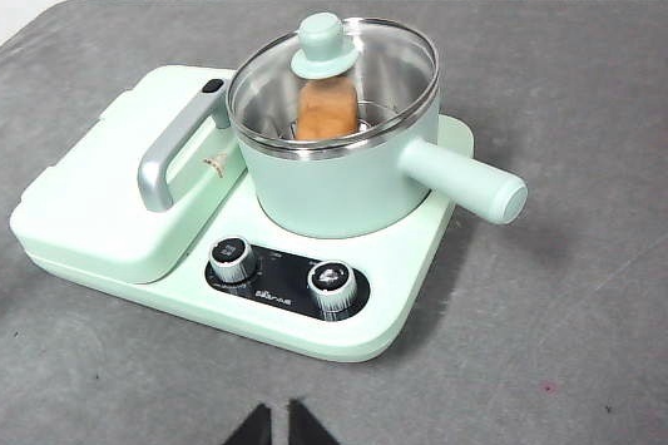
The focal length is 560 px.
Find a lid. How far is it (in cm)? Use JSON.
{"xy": [390, 62], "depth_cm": 43.5}
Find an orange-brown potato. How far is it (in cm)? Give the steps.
Pixel: (326, 107)
Edge pixels: (298, 109), (356, 107)
Span in pixels = √((356 − 298)² + (109 − 107)²) = 58 px
True span ≈ 4.2 cm
Distance = focal length × true span / span in pixels = 560 × 4.2 / 58 = 40.6 cm
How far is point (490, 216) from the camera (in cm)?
35.0
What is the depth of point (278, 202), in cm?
43.6
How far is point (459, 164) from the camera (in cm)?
36.4
